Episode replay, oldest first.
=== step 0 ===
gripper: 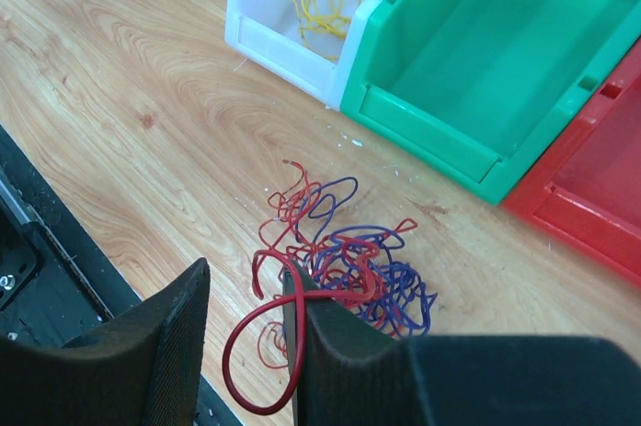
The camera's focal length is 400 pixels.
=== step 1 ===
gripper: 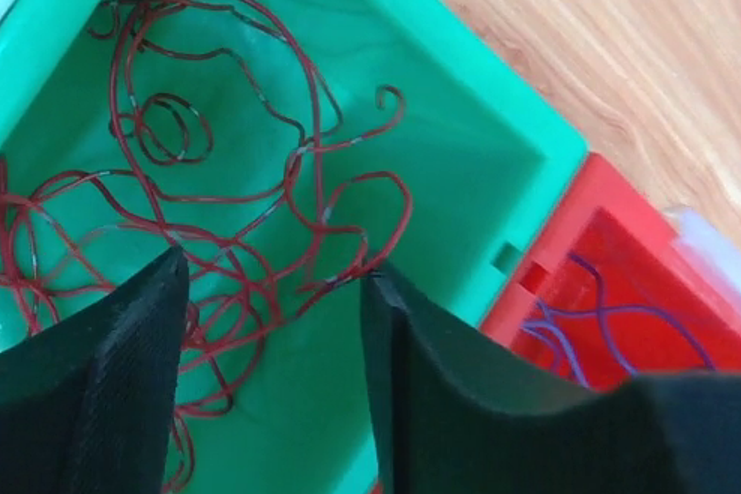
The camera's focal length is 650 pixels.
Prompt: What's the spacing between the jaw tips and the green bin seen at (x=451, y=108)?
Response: Around 57 mm, I'd say.

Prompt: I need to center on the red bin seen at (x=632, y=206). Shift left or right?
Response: Right.

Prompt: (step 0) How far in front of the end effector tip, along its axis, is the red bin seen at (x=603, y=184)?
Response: Something like 91 mm.

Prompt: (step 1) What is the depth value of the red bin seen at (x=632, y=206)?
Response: I'd say 165 mm.

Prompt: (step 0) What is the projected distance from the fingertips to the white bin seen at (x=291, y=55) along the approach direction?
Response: Around 199 mm forward.

